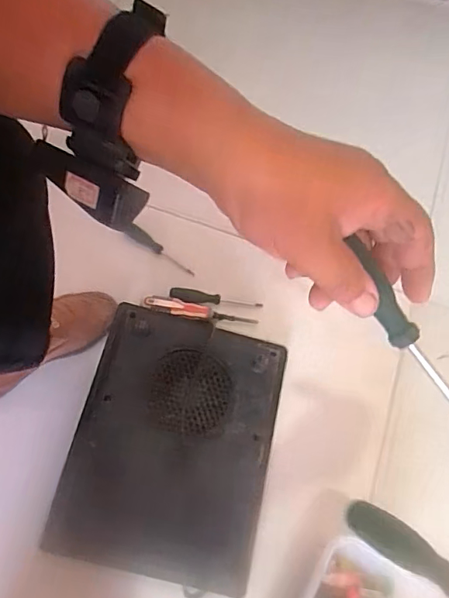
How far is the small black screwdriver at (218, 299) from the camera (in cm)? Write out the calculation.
Edge pixels: (169, 292), (262, 306)
Real size across the line of sight ≈ 16.0 cm
Apparent size = sqrt((262 - 169)^2 + (306 - 292)^2) = 94 px
Focal length ≈ 500 px
Depth = focal length * real size / apparent size = 500 * 16.0 / 94 = 85.1 cm
